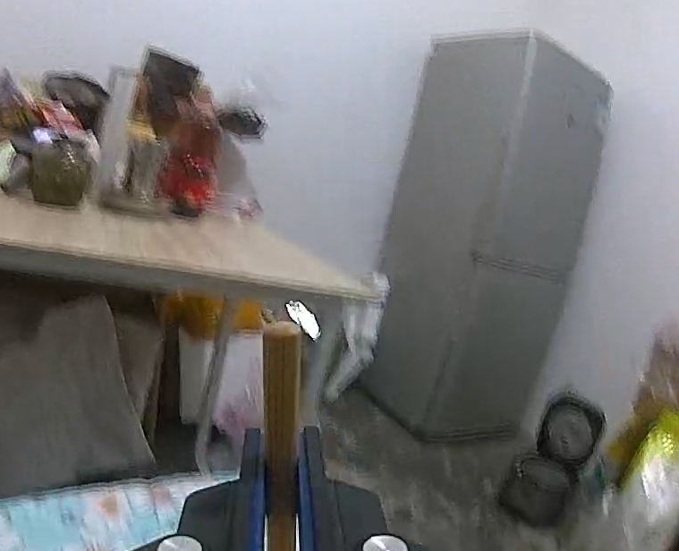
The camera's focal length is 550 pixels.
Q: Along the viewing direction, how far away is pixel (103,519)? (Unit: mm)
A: 475 millimeters
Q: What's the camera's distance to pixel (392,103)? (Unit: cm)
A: 238.2 centimeters
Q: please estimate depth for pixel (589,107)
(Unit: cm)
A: 206.0 centimeters
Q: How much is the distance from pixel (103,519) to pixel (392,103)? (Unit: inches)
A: 87.1 inches
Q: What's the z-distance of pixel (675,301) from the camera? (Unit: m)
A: 1.907 meters
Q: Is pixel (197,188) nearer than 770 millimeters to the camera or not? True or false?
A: False
